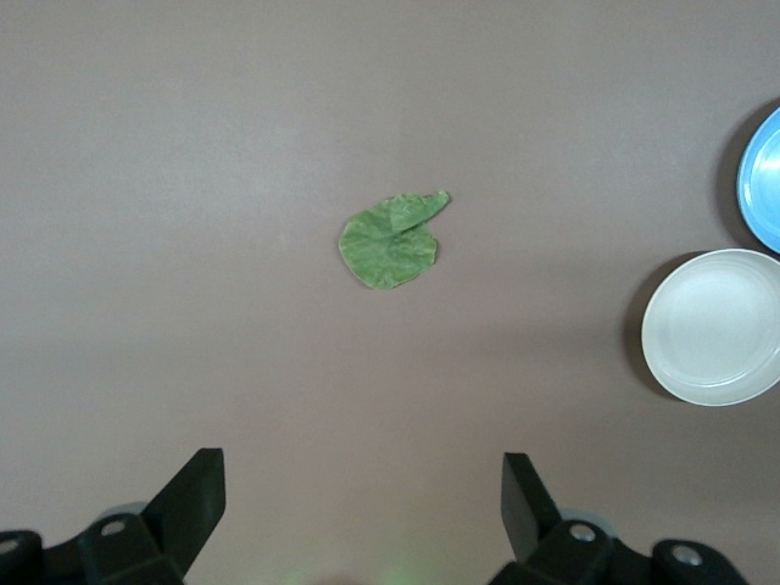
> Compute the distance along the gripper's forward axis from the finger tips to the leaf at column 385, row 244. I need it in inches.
Roughly 17.0 in.
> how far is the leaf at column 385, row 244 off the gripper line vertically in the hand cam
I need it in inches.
Up 3.6 in.
